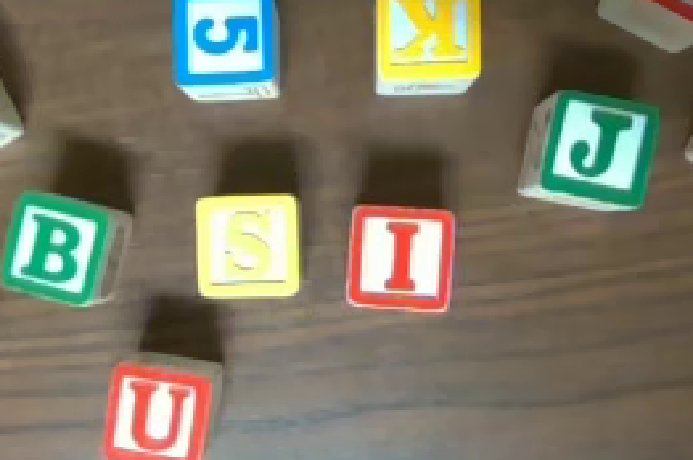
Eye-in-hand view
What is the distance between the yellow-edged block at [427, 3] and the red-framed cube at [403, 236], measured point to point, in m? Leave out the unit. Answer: 0.069
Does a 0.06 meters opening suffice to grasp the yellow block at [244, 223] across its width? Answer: Yes.
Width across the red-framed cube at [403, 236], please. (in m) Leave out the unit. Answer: 0.030
